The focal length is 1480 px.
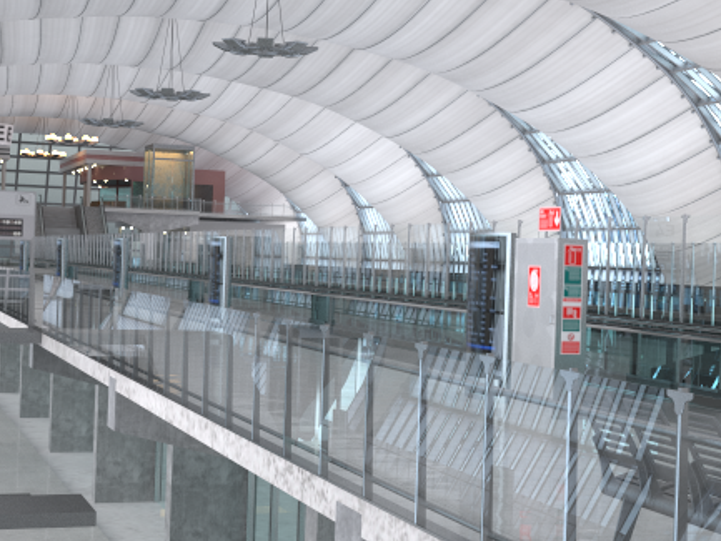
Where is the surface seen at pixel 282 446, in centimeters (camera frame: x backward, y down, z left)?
(-1136, 135, 60)

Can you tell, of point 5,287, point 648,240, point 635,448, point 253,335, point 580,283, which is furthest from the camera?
point 5,287

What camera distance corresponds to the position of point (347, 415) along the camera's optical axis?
984 centimetres

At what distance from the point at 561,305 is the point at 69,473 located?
31593mm

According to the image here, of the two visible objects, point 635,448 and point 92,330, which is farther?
point 92,330

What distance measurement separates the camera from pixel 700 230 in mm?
17389

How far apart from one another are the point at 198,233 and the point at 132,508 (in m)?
9.43

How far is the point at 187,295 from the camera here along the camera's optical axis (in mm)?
38145

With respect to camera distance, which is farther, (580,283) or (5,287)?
(5,287)

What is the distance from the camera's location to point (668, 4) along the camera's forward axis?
163 feet

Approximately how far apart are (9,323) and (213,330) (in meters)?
20.7

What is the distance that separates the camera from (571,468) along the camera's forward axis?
667 cm

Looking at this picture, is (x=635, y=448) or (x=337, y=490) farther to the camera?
(x=337, y=490)

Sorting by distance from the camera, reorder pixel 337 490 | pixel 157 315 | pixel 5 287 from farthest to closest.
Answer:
pixel 5 287
pixel 157 315
pixel 337 490

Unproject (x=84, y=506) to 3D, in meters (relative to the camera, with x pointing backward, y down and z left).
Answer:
(-21.00, 3.32, 3.88)

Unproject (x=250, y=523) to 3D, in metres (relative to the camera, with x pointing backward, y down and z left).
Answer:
(-29.80, 5.08, 2.19)

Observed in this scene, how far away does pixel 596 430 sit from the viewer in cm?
645

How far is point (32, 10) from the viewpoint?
203ft

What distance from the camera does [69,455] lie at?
4784cm

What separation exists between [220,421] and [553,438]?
686 cm

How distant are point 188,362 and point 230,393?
182 cm

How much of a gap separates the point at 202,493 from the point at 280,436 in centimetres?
1863

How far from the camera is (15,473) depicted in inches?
1694
